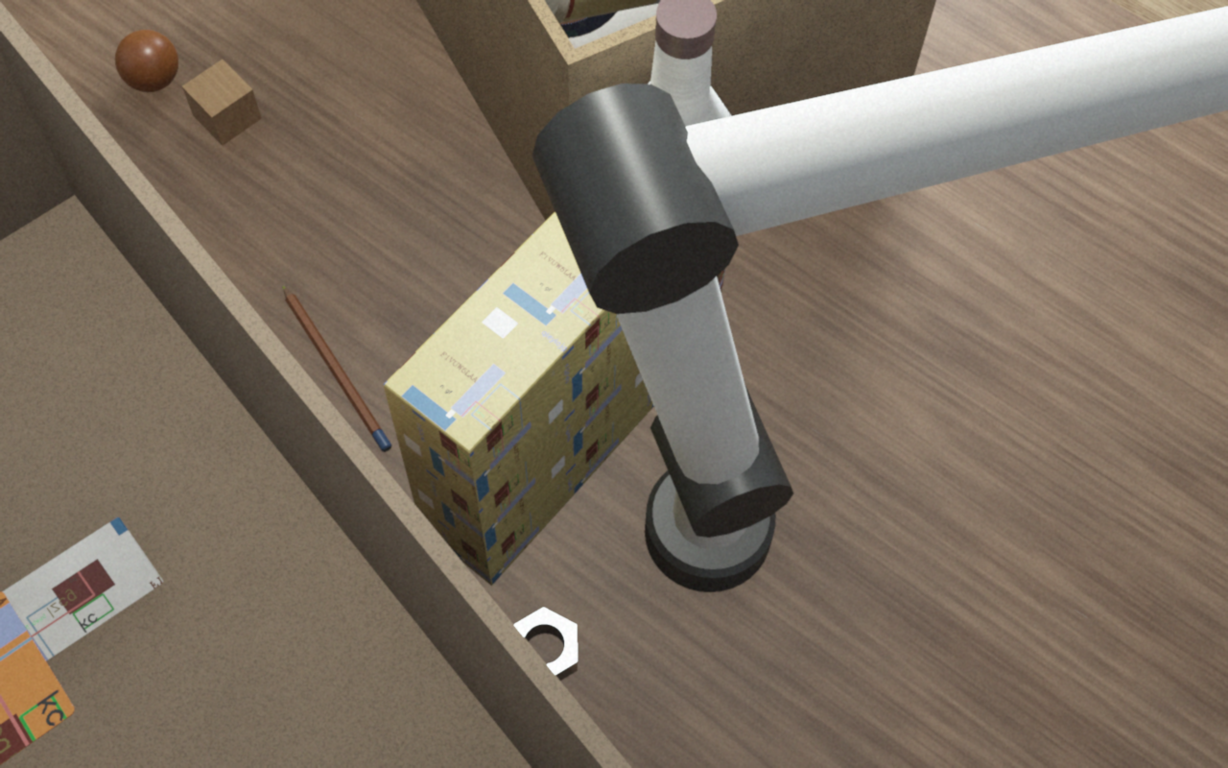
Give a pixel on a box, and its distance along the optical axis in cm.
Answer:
(514, 404), 81.4 cm

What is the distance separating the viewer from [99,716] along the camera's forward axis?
3.102ft

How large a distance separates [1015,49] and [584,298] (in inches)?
19.27

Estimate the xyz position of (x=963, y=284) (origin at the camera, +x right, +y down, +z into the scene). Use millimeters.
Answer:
(234, -66, 1083)

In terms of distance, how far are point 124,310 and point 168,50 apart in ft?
0.624

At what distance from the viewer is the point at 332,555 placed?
0.991 m

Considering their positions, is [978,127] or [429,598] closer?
[978,127]

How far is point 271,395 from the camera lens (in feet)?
2.892

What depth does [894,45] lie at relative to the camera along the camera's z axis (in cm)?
104.7

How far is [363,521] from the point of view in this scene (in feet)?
2.917

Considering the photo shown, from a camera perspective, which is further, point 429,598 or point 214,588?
point 214,588

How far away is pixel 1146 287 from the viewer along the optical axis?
42.69 inches

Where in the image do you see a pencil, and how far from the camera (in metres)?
[338,372], 1.041 metres

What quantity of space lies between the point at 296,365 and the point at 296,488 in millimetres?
221

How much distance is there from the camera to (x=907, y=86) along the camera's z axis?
655 mm

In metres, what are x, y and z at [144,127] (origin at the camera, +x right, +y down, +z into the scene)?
(-0.328, -0.179, 1.129)

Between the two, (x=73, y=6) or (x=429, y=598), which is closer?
(x=429, y=598)

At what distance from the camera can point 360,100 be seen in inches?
44.94

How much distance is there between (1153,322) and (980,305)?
0.115m
